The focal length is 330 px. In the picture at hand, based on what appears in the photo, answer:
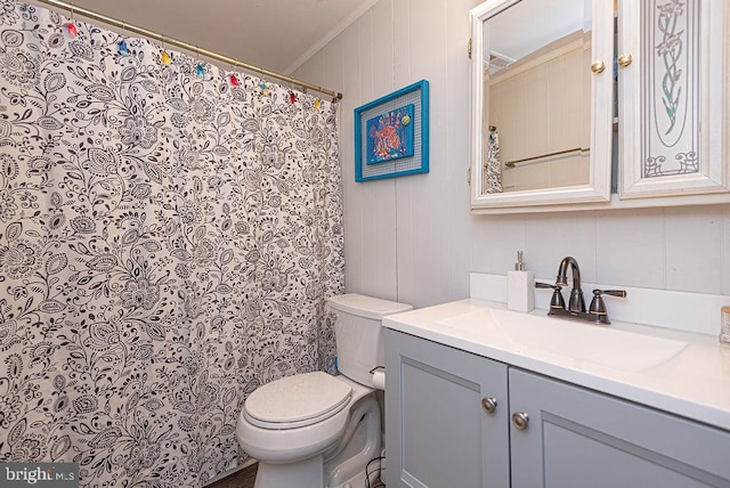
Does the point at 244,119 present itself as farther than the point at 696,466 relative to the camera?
Yes

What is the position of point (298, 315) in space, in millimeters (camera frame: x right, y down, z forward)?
(-373, 398, 1867)

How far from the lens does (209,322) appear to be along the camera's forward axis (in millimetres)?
1538

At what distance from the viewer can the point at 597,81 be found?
917mm

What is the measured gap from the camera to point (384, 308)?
59.7 inches

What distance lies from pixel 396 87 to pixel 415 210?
62cm

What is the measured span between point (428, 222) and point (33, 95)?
153 centimetres

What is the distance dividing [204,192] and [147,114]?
37 cm

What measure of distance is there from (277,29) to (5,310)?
6.10 ft

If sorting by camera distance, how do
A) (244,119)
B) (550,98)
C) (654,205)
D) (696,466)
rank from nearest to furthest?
(696,466) < (654,205) < (550,98) < (244,119)

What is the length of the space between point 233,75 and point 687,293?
189 centimetres

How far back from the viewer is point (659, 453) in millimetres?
530

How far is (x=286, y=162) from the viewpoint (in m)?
1.83

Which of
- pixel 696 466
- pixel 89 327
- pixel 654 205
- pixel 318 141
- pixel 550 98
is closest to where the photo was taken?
pixel 696 466

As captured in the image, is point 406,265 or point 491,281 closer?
point 491,281

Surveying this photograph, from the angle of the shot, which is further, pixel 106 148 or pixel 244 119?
pixel 244 119

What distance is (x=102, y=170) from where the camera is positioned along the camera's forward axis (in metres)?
1.28

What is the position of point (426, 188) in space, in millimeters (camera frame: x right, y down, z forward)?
(277, -252, 1521)

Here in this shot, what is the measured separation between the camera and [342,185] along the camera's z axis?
208cm

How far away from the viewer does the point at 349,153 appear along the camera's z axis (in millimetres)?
2020

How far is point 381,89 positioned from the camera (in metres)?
1.74

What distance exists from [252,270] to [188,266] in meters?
0.30

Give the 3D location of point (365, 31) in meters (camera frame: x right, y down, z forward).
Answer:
(0.00, -1.15, 1.81)
